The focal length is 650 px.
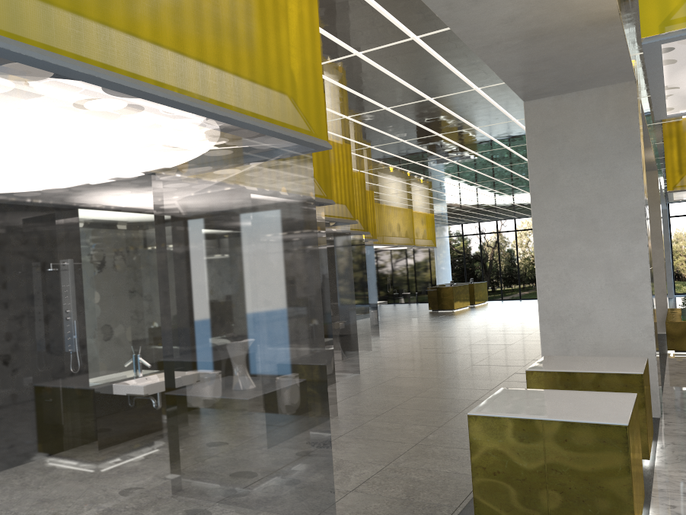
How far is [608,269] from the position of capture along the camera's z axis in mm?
11950

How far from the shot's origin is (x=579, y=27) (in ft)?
29.0

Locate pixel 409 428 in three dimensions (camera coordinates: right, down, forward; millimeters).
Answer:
(1016, 2782, 11040)

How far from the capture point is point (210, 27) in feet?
16.6

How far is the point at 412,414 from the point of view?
12166 millimetres

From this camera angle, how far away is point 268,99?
584 centimetres

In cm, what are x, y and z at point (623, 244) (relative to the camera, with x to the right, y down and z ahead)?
(437, -20, 1187)

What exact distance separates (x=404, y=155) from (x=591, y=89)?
8.16 meters

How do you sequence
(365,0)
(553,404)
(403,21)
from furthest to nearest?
(403,21) > (365,0) > (553,404)

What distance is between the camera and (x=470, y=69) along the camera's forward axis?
11960 mm

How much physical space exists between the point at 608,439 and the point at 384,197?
24498 mm

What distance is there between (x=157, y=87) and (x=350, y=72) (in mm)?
7234

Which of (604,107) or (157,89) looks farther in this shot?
(604,107)

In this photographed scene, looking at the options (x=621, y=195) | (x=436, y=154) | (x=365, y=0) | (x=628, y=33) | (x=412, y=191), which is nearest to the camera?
(x=365, y=0)

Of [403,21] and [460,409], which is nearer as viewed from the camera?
[403,21]

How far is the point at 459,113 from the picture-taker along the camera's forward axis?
597 inches

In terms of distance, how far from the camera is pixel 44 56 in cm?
341

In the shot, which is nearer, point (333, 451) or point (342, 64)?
point (333, 451)

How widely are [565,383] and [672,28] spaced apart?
4.99 metres

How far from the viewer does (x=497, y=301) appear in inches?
2010

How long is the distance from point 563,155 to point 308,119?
6.89 meters

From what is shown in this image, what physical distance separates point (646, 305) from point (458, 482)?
5216 millimetres

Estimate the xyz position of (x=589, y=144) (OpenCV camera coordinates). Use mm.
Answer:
(3924, -1849, 12056)
